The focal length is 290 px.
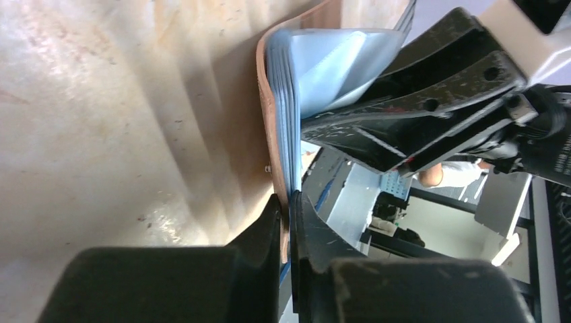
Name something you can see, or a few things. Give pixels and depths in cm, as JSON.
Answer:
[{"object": "holder", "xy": [273, 101], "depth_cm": 12.3}]

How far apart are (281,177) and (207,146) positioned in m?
0.04

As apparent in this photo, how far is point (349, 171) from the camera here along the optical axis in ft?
1.36

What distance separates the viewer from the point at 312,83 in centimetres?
15.5

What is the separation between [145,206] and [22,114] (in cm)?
5.0

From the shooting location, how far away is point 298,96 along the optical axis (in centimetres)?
13.4

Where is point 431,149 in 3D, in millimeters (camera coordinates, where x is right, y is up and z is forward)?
(99, 8, 203)

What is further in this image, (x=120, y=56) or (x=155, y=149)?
(x=155, y=149)

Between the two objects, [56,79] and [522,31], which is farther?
[522,31]

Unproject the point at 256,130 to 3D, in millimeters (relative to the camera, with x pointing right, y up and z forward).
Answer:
(-19, 18, 169)

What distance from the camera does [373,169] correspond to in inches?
8.45

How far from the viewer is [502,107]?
0.561 ft

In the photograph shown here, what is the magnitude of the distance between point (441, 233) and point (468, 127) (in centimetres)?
510.1

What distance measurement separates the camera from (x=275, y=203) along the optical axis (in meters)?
0.13

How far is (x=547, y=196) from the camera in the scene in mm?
4262

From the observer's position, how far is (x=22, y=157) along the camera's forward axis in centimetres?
7.1

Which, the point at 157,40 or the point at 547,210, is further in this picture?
the point at 547,210

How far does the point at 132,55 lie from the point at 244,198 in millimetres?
105
